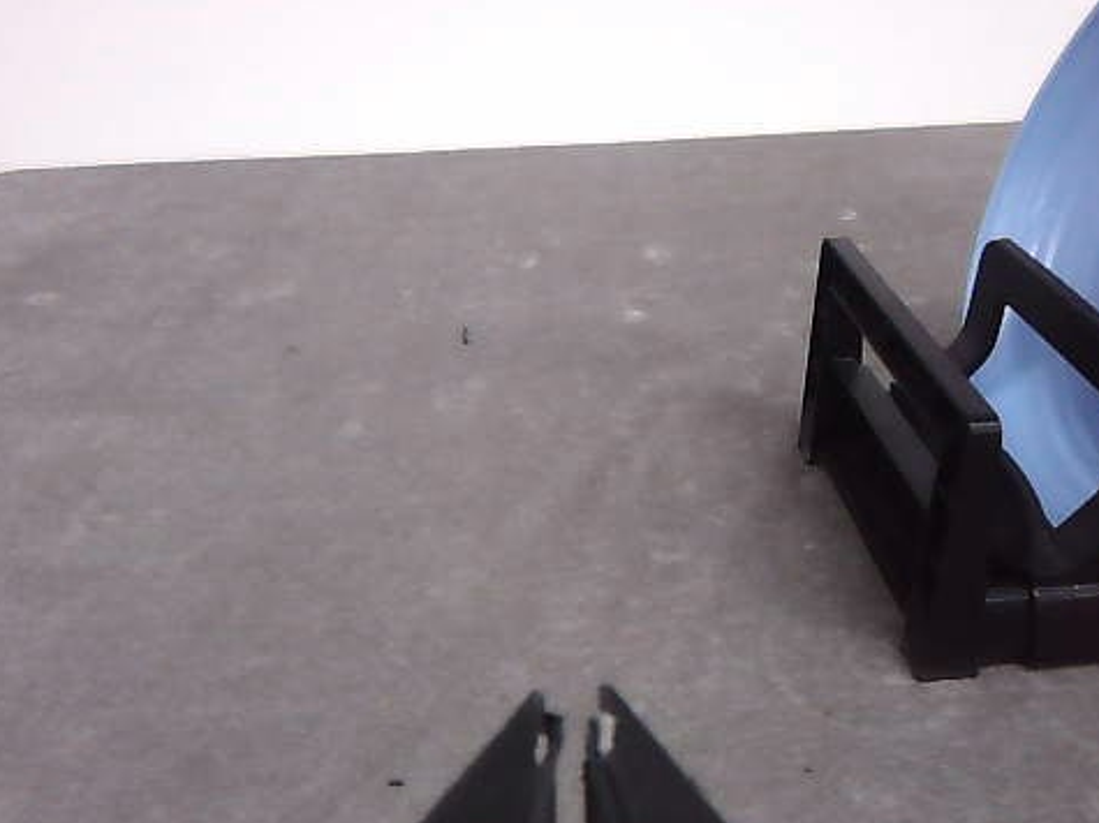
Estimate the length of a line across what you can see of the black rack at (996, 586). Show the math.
Physical span ~ 12.8 cm
Opposite edges: (1013, 244), (1055, 665)
Span in pixels = sqrt((1055 - 1013)**2 + (665 - 244)**2) = 423 px
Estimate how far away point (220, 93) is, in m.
0.675
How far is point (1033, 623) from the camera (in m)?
0.278
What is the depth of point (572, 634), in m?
0.302
